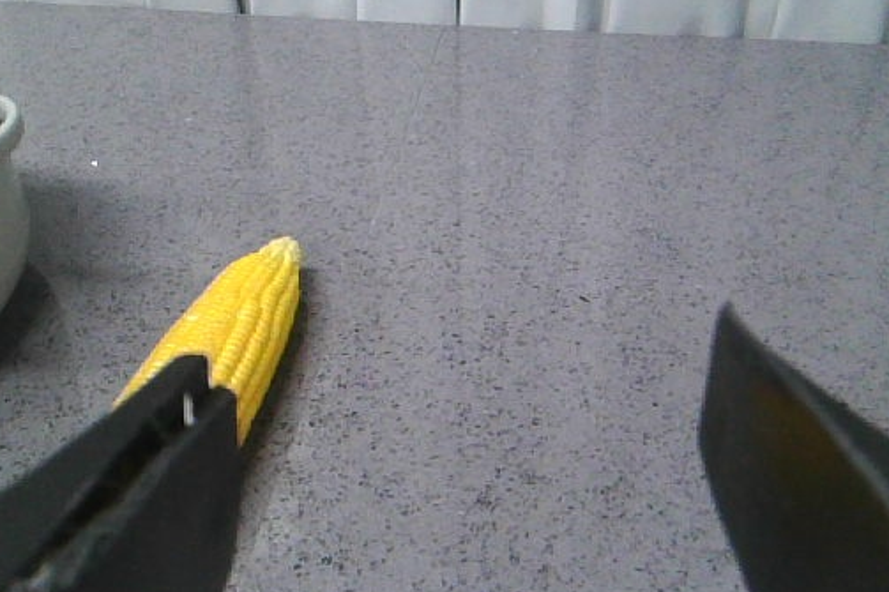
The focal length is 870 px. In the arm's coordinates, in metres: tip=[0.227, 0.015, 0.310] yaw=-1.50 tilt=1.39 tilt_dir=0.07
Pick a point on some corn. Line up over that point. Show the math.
Corn: at (237, 324)
Where the gripper would land: below the image
Gap right in the image ≈ -0.099 m
Gap up in the image ≈ 0.204 m
Image right, in the arm's axes = (cos(yaw), sin(yaw)) = (cos(-1.50), sin(-1.50)) = (0.071, -0.997)
Image up, in the arm's axes = (-sin(yaw), cos(yaw)) = (0.997, 0.071)
Move = gap right · image right + gap up · image up = -0.099 · (0.071, -0.997) + 0.204 · (0.997, 0.071) = (0.196, 0.113) m
Goal = tip + move = (0.227, 0.015) + (0.196, 0.113) = (0.423, 0.128) m
Distance to move = √(0.196² + 0.113²) = 0.226 m
Lined up already (within 0.02 m)? 0.226 ≥ 0.02, so no
